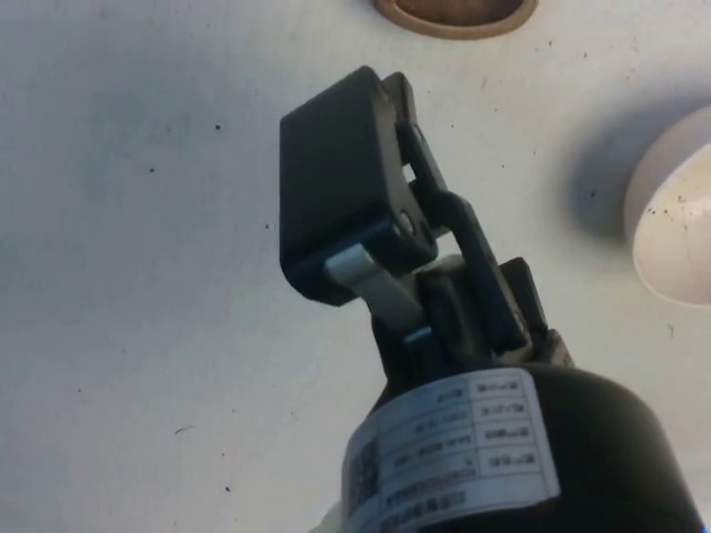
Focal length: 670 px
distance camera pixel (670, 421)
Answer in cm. 54.3
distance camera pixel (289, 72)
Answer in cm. 32.8
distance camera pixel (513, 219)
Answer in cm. 39.8
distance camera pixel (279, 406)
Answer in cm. 49.2
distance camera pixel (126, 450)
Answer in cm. 51.0
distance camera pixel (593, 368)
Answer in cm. 49.3
